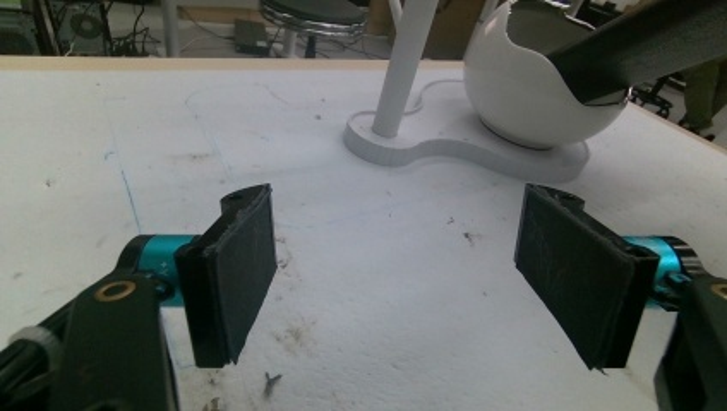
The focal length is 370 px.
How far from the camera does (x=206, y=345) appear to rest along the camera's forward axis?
0.242 feet

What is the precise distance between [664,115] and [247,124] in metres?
3.618

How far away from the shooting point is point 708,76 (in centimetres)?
239.4

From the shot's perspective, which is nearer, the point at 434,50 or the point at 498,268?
the point at 498,268

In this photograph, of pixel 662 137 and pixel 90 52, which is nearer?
pixel 662 137

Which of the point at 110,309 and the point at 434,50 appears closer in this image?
the point at 110,309

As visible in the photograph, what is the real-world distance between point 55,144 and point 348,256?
7.20 inches

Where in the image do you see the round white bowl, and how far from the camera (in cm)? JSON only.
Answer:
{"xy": [523, 95], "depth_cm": 27.9}

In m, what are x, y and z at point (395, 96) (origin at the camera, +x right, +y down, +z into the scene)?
(0.022, -0.078, 0.265)

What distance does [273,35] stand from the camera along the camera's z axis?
2.125 metres

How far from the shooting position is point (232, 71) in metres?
0.339

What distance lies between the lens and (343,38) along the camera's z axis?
105.9 cm

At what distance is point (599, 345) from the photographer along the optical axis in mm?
77

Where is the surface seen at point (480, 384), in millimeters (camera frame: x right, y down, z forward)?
(51, 77, 160)

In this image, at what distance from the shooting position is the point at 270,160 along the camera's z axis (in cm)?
25.0

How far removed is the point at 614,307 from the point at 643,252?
0.48 inches

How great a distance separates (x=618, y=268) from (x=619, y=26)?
8.75 inches

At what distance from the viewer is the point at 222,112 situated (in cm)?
28.2
